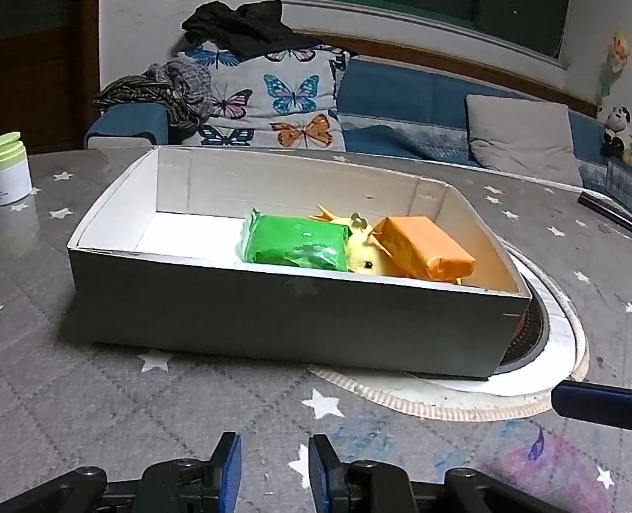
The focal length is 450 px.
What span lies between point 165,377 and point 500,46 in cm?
290.1

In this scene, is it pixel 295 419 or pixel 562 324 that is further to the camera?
pixel 562 324

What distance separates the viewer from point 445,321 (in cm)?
25.3

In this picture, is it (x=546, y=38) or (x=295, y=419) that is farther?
(x=546, y=38)

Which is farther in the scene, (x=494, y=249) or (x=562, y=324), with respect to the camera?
(x=562, y=324)

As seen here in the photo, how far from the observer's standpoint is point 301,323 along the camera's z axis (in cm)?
25.0

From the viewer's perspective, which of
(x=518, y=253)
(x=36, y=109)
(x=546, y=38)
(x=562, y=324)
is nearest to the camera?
(x=562, y=324)

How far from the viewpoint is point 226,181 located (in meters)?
0.398

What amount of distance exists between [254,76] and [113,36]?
0.743 m

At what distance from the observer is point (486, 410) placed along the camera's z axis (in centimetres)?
26.0

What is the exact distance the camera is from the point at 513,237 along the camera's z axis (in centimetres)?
49.8

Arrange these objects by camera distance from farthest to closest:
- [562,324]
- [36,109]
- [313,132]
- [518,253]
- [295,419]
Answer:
[36,109]
[313,132]
[518,253]
[562,324]
[295,419]

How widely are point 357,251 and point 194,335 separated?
121mm

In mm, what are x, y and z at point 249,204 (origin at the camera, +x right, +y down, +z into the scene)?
(-60, -49, 410)

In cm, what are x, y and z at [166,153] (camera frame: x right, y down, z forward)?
(-13.0, -9.5, 37.8)

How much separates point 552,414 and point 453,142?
190.6cm

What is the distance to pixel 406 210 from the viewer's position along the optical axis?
1.378 ft

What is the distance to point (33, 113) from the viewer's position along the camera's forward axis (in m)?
1.875

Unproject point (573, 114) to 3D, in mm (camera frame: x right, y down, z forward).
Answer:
(1433, -849, 2131)

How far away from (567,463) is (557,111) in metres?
2.199

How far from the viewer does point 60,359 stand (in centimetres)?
24.6

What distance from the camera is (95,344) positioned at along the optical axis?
261 millimetres

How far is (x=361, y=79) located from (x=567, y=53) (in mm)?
1849
